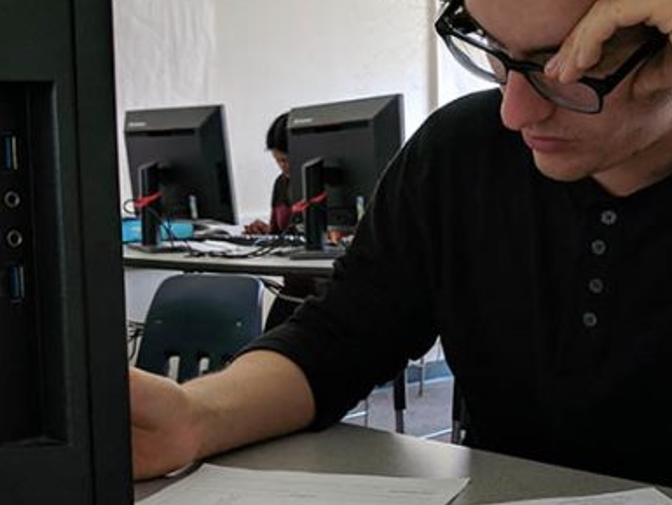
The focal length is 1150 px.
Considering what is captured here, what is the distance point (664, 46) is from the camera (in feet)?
2.91

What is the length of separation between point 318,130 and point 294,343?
2.43m

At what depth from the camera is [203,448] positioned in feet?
3.15

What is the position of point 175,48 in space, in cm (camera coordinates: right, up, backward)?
(-62, 79, -454)

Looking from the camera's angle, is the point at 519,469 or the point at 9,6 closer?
the point at 9,6

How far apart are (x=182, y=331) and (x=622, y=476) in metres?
1.60

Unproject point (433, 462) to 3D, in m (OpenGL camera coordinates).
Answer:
(0.08, -0.17, -0.94)

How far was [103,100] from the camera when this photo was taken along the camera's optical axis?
46cm

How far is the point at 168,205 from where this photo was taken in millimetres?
3946

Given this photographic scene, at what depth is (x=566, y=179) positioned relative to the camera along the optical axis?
107cm

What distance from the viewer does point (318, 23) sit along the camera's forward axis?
196 inches

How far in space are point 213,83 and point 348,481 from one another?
3.88 m

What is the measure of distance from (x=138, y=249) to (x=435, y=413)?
1.53 metres

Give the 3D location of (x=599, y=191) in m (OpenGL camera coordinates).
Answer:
(0.26, 0.06, -1.13)

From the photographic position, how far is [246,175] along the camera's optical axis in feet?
15.7

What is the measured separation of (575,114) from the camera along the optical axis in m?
0.98

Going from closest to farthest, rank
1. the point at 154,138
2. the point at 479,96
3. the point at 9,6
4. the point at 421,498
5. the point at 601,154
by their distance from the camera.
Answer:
the point at 9,6 → the point at 421,498 → the point at 601,154 → the point at 479,96 → the point at 154,138

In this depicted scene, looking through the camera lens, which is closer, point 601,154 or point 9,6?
point 9,6

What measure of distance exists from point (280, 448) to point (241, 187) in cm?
382

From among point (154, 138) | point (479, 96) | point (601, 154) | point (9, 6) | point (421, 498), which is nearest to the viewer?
point (9, 6)

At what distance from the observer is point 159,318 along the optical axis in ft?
8.36

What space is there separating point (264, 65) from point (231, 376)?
3.89 m

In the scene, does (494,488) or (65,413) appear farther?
(494,488)
